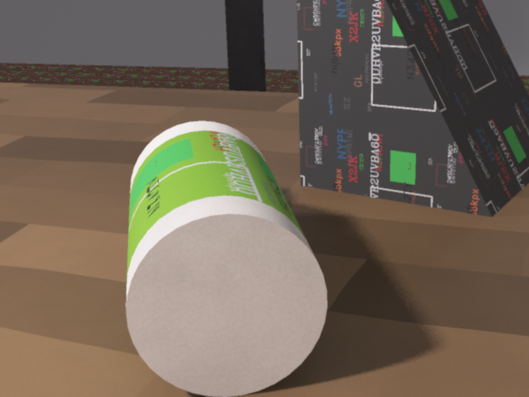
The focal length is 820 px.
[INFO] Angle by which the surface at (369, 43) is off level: 90°
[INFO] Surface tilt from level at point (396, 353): 0°
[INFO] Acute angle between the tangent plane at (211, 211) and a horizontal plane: 4°
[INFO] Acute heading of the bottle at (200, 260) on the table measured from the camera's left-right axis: 82°
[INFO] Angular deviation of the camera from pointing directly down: 71°
